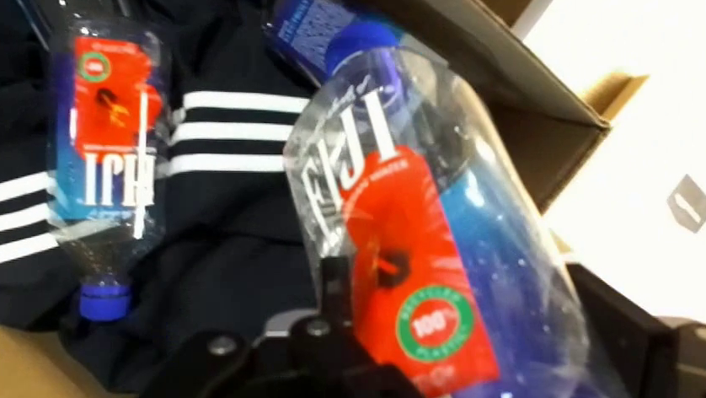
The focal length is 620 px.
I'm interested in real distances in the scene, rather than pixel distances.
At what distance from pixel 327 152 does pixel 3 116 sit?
277 mm

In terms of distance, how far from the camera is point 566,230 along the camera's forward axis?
1.907 ft

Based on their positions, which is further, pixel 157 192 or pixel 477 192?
pixel 157 192

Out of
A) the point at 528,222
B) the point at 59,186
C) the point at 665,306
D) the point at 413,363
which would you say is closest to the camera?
the point at 413,363

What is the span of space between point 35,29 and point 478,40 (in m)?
0.275

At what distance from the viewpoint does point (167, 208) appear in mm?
377

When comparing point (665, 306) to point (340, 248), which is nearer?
point (340, 248)

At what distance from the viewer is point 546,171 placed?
1.063 feet

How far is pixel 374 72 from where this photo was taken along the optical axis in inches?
7.45

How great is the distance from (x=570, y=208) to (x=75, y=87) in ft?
1.411

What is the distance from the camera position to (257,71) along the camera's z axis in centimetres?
40.0

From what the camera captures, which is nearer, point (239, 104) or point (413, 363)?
point (413, 363)

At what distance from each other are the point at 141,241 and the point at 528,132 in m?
0.240

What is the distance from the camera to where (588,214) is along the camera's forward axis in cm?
57.4

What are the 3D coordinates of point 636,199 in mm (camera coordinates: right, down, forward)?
(265, 1, 582)

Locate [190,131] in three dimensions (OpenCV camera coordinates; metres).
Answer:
(-0.098, -0.041, 0.374)

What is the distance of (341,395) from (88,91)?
0.300 metres

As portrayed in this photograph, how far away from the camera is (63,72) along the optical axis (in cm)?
35.0

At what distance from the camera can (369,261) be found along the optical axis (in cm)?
15.2

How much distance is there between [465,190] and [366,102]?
1.78 inches

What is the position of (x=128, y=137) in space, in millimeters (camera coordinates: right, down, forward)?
(-128, -35, 353)

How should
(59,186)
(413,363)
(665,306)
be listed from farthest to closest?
(665,306) > (59,186) > (413,363)

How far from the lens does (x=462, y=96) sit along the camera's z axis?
0.181m
